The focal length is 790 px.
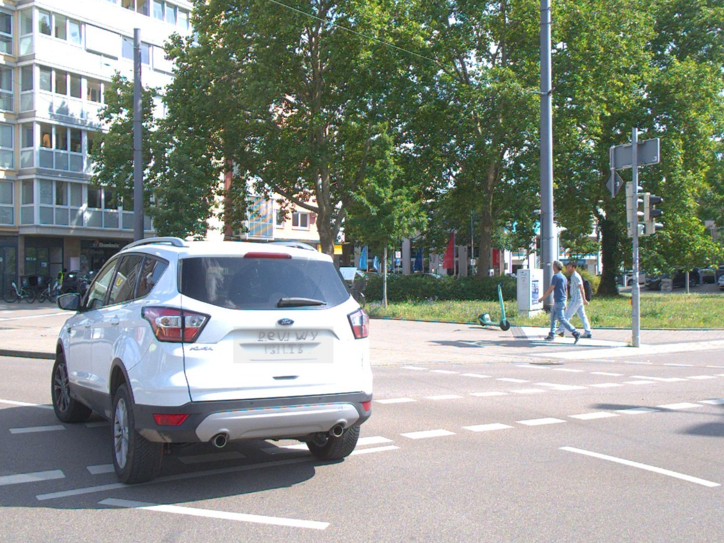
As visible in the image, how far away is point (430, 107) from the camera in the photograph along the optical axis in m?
36.0

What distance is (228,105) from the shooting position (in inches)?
1499

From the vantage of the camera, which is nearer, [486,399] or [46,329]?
[486,399]

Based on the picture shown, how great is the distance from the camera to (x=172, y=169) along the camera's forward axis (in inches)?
1338

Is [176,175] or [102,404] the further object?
[176,175]

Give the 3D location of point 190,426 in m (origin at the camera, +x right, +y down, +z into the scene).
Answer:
(-1.06, 0.91, 4.83)

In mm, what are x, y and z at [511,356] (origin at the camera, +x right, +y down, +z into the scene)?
(2791, 1511, 14668)

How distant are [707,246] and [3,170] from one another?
36.4m

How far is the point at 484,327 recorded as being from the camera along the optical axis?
19.8m

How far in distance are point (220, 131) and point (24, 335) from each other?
83.8ft

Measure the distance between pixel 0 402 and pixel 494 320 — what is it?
44.7 feet

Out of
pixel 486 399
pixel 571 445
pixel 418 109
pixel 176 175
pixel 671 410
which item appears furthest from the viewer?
pixel 418 109

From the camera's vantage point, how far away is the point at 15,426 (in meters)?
7.57

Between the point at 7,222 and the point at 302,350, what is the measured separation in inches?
1511

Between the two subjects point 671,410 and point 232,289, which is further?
point 671,410

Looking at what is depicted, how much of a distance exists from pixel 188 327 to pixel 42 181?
37.9m

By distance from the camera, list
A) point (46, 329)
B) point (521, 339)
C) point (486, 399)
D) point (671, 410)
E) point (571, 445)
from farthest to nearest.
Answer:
1. point (46, 329)
2. point (521, 339)
3. point (486, 399)
4. point (671, 410)
5. point (571, 445)

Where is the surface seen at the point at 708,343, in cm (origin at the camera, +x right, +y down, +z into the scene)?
(765, 151, 1740)

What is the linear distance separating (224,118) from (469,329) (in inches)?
914

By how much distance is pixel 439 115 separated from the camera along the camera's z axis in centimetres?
3589

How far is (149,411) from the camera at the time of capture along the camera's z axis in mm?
4772

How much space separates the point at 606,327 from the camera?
1990 cm

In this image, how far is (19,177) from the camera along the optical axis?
129 ft
